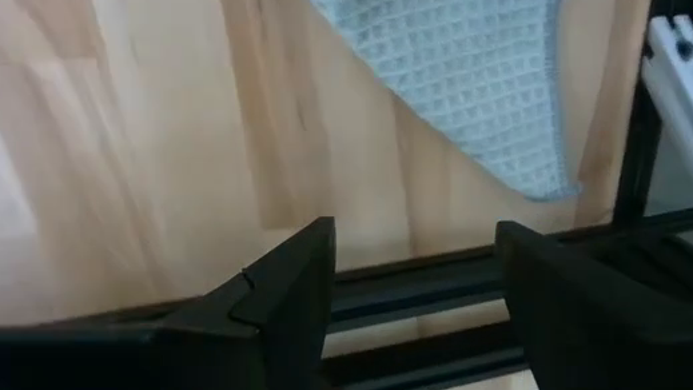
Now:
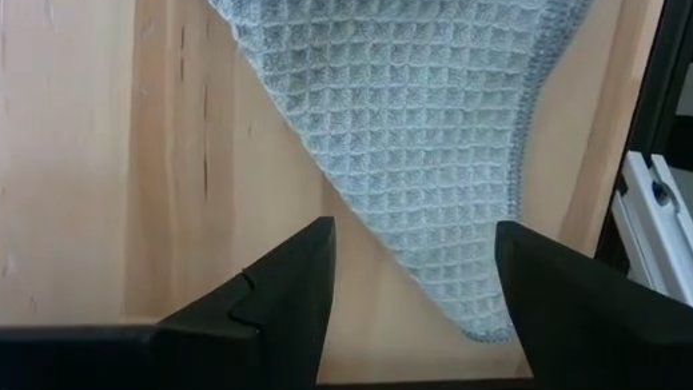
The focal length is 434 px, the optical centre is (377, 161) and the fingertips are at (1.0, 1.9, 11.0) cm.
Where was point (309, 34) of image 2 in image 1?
out of view
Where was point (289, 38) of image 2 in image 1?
out of view
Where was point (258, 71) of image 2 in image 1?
[330, 19]
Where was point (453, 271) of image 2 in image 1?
[510, 150]
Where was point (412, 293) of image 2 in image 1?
[478, 172]
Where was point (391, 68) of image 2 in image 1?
out of view
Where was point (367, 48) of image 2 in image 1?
out of view
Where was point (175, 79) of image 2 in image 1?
[260, 38]
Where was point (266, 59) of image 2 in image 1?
[336, 8]
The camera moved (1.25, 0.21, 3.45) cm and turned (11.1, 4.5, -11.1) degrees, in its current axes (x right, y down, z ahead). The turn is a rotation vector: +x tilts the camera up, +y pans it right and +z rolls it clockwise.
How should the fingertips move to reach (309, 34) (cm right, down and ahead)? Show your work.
Match in image 1: out of view, so can't triangulate
Depth by eye ≈ 11.8 cm
Right of the camera = (x - centre x) · depth / focal length = (309 - 377) · 11.8 / 434 = -1.8 cm
Down from the camera = (y - centre y) · depth / focal length = (34 - 161) · 11.8 / 434 = -3.5 cm
Offset = (right, down, depth) - fingertips = (-1.8, -3.5, 11.8) - (1.0, 1.9, 11.0) = (-2.8, -5.4, 0.8) cm
Is that point where the fingertips would close? no
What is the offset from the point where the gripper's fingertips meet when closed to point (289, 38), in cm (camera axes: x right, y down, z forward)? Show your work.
Match in image 1: out of view, so can't triangulate
Depth by eye ≈ 11.7 cm
Right of the camera = (x - centre x) · depth / focal length = (289 - 377) · 11.7 / 434 = -2.4 cm
Down from the camera = (y - centre y) · depth / focal length = (38 - 161) · 11.7 / 434 = -3.3 cm
Offset = (right, down, depth) - fingertips = (-2.4, -3.3, 11.7) - (1.0, 1.9, 11.0) = (-3.4, -5.2, 0.7) cm
Is that point where the fingertips would close? no
